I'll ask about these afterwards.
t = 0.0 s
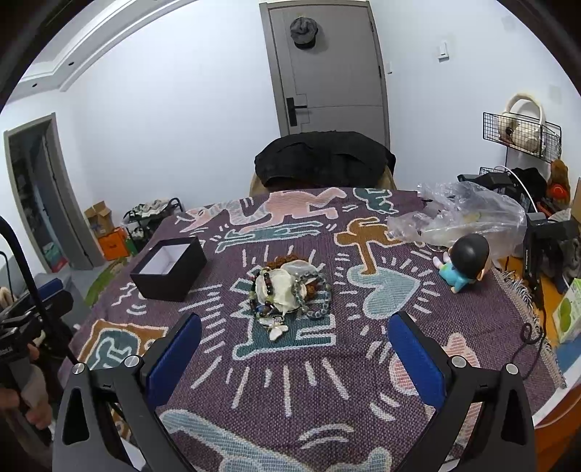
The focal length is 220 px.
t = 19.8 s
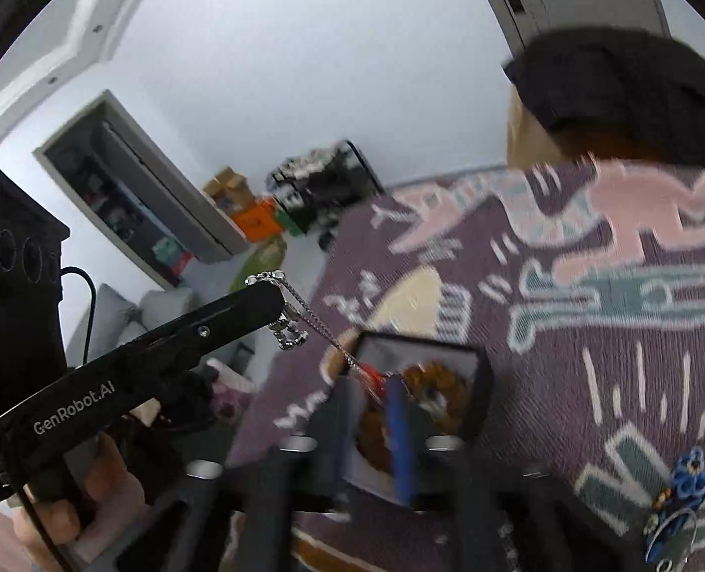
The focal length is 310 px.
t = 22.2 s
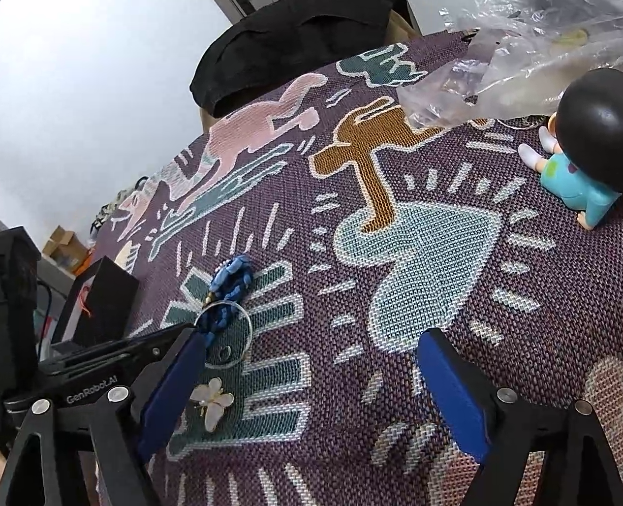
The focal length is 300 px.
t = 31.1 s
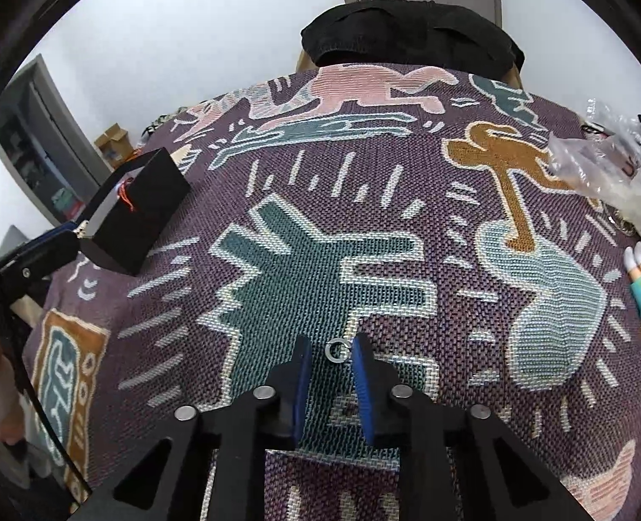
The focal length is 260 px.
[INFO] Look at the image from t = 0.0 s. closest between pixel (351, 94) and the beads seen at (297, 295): beads seen at (297, 295)
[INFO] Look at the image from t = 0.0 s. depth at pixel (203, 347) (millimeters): 256
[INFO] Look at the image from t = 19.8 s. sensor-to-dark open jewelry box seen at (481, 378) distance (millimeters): 177
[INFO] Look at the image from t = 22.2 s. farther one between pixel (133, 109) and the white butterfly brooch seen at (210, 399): pixel (133, 109)
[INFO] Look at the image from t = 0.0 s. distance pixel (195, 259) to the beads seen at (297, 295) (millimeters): 214
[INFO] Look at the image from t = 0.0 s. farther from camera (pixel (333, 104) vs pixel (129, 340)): pixel (333, 104)
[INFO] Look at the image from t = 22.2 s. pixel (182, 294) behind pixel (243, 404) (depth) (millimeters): 103
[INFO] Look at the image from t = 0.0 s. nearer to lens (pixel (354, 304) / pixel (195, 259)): pixel (354, 304)
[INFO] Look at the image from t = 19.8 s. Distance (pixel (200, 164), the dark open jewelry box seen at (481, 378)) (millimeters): 2674
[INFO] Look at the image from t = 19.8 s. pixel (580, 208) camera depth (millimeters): 258
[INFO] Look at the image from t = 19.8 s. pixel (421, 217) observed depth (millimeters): 381
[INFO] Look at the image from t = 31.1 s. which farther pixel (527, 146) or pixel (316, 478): pixel (527, 146)
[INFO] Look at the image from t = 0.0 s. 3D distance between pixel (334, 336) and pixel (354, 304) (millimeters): 60
